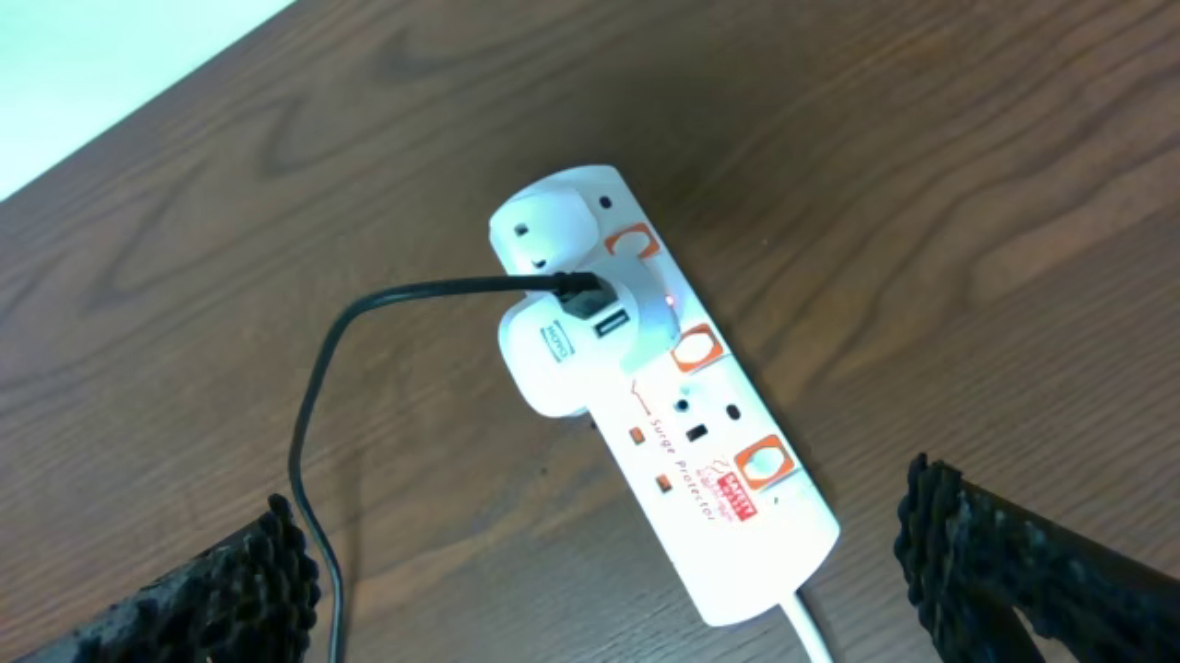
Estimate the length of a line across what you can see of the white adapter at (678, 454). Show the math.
Physical span: about 20.4 cm
Edges: (516, 196), (773, 604)
Apparent span = sqrt((773 - 516)^2 + (604 - 196)^2) = 482 px
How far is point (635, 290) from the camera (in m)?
0.23
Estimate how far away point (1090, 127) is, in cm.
25.6
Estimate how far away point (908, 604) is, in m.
0.09
